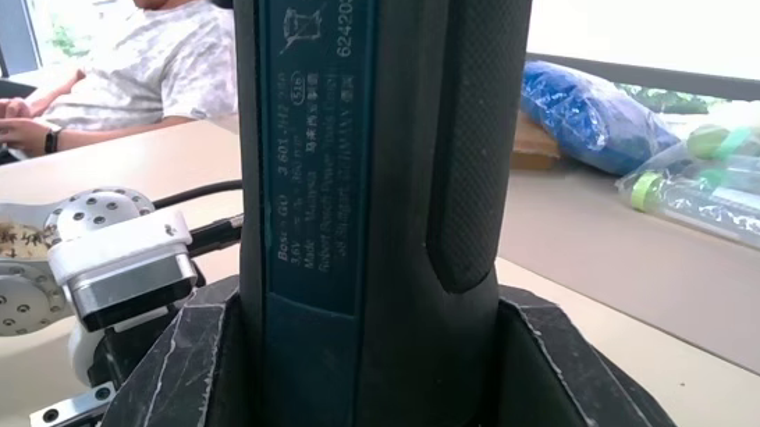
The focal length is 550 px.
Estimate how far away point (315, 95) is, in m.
0.061
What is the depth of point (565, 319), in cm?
7.4
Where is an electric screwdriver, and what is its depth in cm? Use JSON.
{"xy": [383, 54], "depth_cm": 5.8}
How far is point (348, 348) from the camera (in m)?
0.068
